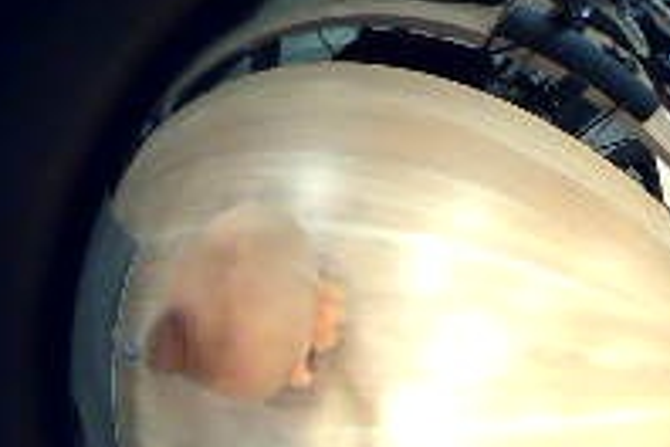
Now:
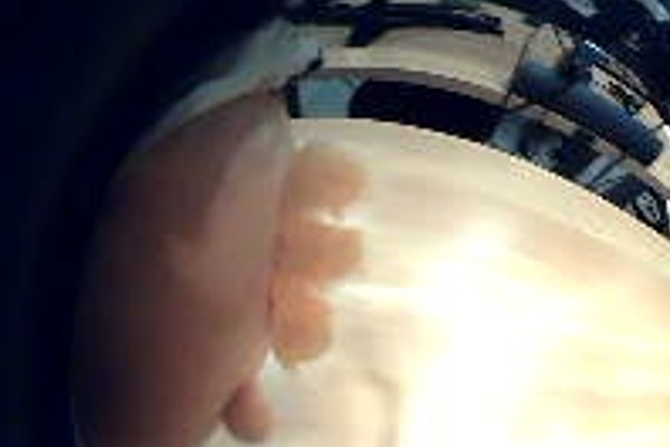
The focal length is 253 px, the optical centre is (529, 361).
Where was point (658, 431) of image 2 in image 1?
[652, 410]
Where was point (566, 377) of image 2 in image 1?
[550, 341]
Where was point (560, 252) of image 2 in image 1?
[542, 197]
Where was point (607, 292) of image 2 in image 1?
[597, 248]
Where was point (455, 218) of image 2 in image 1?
[418, 151]
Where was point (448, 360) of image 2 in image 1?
[398, 314]
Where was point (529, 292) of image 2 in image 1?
[505, 238]
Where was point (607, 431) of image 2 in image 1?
[597, 408]
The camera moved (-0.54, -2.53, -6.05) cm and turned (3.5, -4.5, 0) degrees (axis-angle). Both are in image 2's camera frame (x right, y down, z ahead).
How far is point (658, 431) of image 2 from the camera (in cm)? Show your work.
Match in image 1: (652, 410)
Lens distortion: too large to triangulate
Depth ≈ 40.9 cm
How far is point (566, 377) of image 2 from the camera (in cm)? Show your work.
Match in image 1: (550, 341)
Lens distortion: small
Without the rotation = (550, 341) rotated by (-3.5, 4.5, 0) degrees = (570, 356)
Shift in y = 356 − 377 = -21 px
Pixels from centre = 356 − 361 = -5 px
Depth = (focal length × move down − pixels from centre × move ahead) / shift = (253 × (-2.53) − (-5) × (-6.05)) / (-21) = (-640.09 − 30.25) / (-21) = -670.34 / (-21) = 31.9 cm
